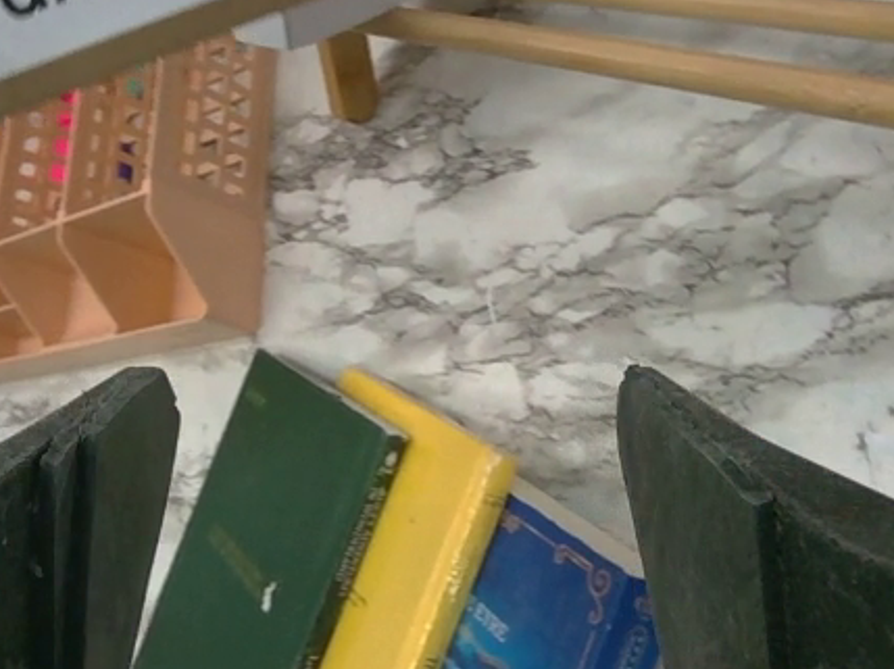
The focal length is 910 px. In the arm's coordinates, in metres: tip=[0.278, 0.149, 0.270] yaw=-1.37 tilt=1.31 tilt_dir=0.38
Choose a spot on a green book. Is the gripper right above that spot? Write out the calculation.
Green book: at (292, 497)
Where the gripper would land: (803, 525)
Gap right in the picture ≈ -0.224 m
Gap up in the picture ≈ 0.027 m
Picture right, in the arm's axes = (cos(yaw), sin(yaw)) = (cos(-1.37), sin(-1.37)) = (0.199, -0.980)
Picture up, in the arm's axes = (-sin(yaw), cos(yaw)) = (0.980, 0.199)
Move = gap right * picture right + gap up * picture up = -0.224 * (0.199, -0.980) + 0.027 * (0.980, 0.199) = (-0.018, 0.225) m
Goal = tip + move = (0.278, 0.149) + (-0.018, 0.225) = (0.260, 0.374) m
Distance to move = sqrt((-0.018)^2 + 0.225^2) = 0.226 m
Lined up (within 0.02 m)? 0.226 >= 0.02, so no
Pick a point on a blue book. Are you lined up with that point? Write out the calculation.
Blue book: at (551, 659)
Where the gripper would land: (803, 525)
Gap right in the picture ≈ -0.071 m
Gap up in the picture ≈ -0.045 m
Picture right, in the arm's axes = (cos(yaw), sin(yaw)) = (cos(-1.37), sin(-1.37)) = (0.199, -0.980)
Picture up, in the arm's axes = (-sin(yaw), cos(yaw)) = (0.980, 0.199)
Move = gap right * picture right + gap up * picture up = -0.071 * (0.199, -0.980) + (-0.045) * (0.980, 0.199) = (-0.058, 0.061) m
Goal = tip + move = (0.278, 0.149) + (-0.058, 0.061) = (0.220, 0.210) m
Distance to move = sqrt((-0.058)^2 + 0.061^2) = 0.084 m
Lined up (within 0.02 m)? 0.084 >= 0.02, so no
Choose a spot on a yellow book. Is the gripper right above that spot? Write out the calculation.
Yellow book: at (453, 478)
Where the gripper would land: (803, 525)
Gap right in the picture ≈ -0.119 m
Gap up in the picture ≈ 0.023 m
Picture right, in the arm's axes = (cos(yaw), sin(yaw)) = (cos(-1.37), sin(-1.37)) = (0.199, -0.980)
Picture up, in the arm's axes = (-sin(yaw), cos(yaw)) = (0.980, 0.199)
Move = gap right * picture right + gap up * picture up = -0.119 * (0.199, -0.980) + 0.023 * (0.980, 0.199) = (-0.001, 0.121) m
Goal = tip + move = (0.278, 0.149) + (-0.001, 0.121) = (0.277, 0.270) m
Distance to move = sqrt((-0.001)^2 + 0.121^2) = 0.121 m
Lined up (within 0.02 m)? 0.121 >= 0.02, so no
